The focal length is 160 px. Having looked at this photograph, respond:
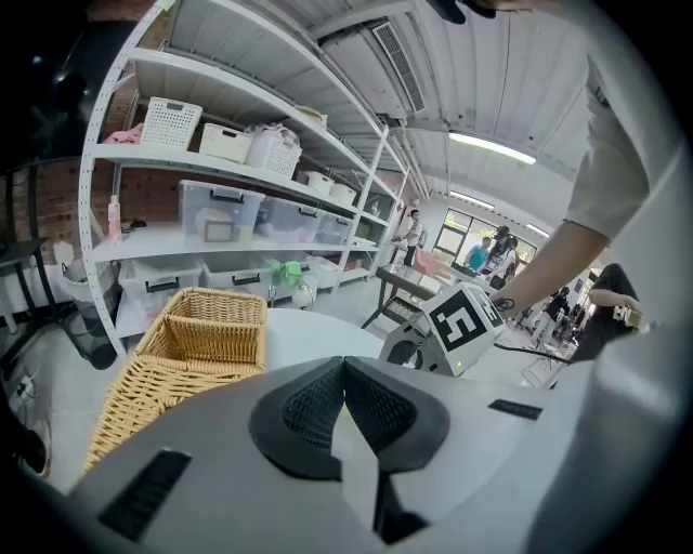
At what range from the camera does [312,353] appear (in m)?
0.278

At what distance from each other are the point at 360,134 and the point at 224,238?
175.2cm

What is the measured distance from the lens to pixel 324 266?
5.274 ft

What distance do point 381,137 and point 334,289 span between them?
5.853ft

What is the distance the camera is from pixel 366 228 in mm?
2501

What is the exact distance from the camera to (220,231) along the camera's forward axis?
709 millimetres

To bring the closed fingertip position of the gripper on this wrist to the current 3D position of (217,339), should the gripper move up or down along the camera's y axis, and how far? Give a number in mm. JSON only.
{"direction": "down", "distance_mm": 22}

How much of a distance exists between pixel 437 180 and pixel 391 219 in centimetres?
273.1

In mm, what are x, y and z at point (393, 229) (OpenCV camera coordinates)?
(935, -895, 2920)

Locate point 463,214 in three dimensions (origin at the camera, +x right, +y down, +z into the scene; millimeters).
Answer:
(4061, -2128, 4599)

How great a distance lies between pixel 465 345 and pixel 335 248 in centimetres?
156.6

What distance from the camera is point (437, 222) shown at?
5022mm

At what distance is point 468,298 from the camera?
0.147 metres

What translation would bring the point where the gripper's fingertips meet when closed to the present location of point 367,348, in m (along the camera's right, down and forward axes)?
(0.044, 0.100, 0.224)

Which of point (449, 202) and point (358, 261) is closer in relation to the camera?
point (358, 261)

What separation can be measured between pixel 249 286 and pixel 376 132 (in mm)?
1788

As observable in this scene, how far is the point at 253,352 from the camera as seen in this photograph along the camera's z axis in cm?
18.7

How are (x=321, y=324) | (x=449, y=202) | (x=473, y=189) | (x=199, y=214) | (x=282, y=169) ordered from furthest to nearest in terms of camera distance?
(x=449, y=202), (x=473, y=189), (x=282, y=169), (x=199, y=214), (x=321, y=324)

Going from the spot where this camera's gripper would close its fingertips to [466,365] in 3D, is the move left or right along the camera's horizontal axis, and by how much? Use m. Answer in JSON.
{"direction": "right", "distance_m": 0.115}

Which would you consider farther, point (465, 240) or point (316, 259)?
point (465, 240)

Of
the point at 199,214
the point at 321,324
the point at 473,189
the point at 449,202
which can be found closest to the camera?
the point at 321,324

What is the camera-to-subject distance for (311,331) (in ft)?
1.091

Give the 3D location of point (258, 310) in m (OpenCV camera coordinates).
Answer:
(-0.131, 0.050, 0.233)

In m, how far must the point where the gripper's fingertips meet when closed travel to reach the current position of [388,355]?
0.161

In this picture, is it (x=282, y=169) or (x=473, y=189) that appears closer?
(x=282, y=169)

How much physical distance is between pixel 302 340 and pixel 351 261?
2230 mm

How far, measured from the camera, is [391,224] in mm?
2613
